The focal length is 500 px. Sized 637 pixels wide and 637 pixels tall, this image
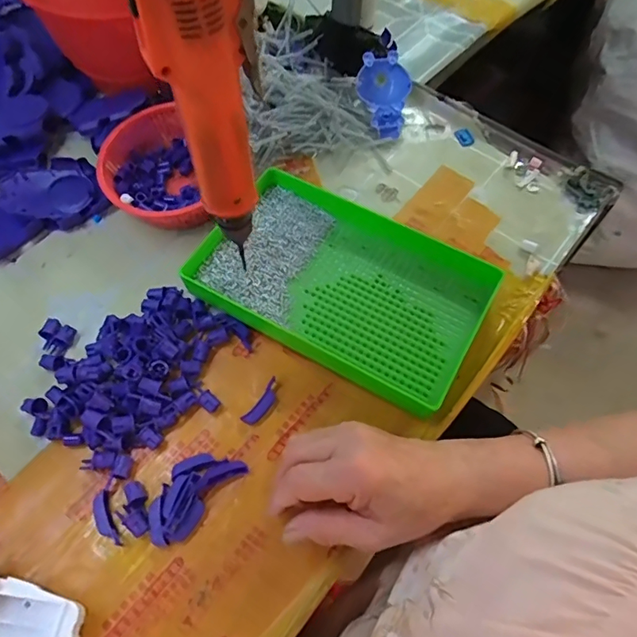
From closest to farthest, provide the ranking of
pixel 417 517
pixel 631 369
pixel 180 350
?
pixel 417 517, pixel 180 350, pixel 631 369

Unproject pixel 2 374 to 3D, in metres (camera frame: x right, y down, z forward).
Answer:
(-0.262, 0.047, 0.415)

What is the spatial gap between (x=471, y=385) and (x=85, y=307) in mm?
346

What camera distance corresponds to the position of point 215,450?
39.1 centimetres

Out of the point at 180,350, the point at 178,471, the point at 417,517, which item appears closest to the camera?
the point at 417,517

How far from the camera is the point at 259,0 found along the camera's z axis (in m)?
0.589

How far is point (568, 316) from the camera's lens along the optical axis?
1.311 m

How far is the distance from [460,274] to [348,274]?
101 mm

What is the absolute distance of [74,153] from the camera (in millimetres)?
549

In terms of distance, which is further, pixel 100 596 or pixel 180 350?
pixel 180 350

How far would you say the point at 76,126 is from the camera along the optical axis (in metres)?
0.529

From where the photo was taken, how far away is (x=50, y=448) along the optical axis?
39.0cm

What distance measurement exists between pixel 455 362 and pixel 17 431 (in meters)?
0.357

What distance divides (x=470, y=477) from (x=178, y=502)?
0.206 metres

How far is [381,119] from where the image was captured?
0.554m

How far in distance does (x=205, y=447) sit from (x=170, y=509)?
0.053 meters

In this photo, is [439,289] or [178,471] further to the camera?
[439,289]

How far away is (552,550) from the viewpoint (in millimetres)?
234

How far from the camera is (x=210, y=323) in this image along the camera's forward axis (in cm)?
43.6

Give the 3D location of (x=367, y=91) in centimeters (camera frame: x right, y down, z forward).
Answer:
(5.5, -25.3, 56.3)

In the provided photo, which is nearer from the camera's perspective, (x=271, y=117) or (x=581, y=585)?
(x=581, y=585)

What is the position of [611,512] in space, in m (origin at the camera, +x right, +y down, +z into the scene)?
(0.138, 0.091, 0.236)

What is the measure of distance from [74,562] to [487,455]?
298mm
